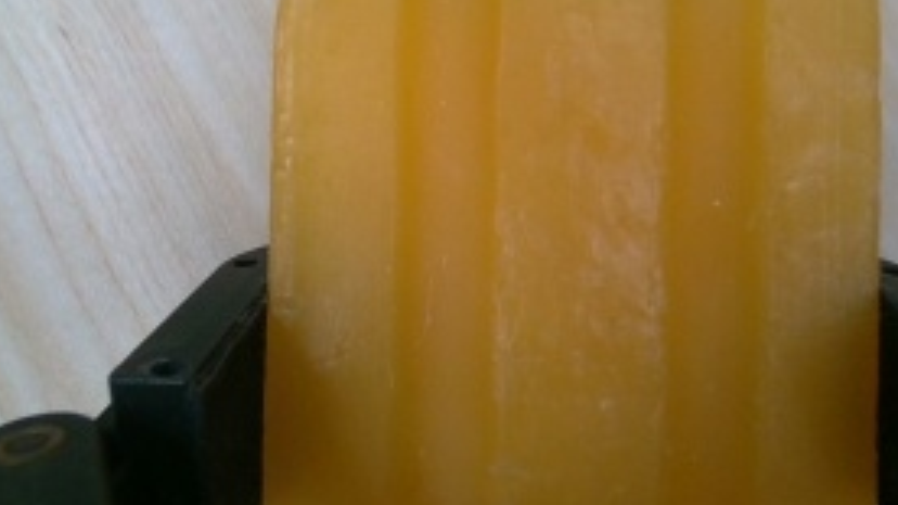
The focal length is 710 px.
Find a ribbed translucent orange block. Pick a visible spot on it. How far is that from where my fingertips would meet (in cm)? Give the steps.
Where the fingertips would meet: pixel (542, 272), depth: about 11.2 cm
Ribbed translucent orange block: pixel (577, 128), depth: about 7.4 cm
Forward = object depth - fingertip depth = 7.4 - 11.2 = -3.8 cm
Right of the fingertips: about 0.1 cm
Down from the fingertips: about -1.7 cm
Total distance = sqrt(forward^2 + right^2 + down^2) = sqrt((-3.8)^2 + 0.1^2 + (-1.7)^2) = 4.2 cm
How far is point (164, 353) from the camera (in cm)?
6.8
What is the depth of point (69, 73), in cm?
10.6
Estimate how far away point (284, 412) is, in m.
0.076
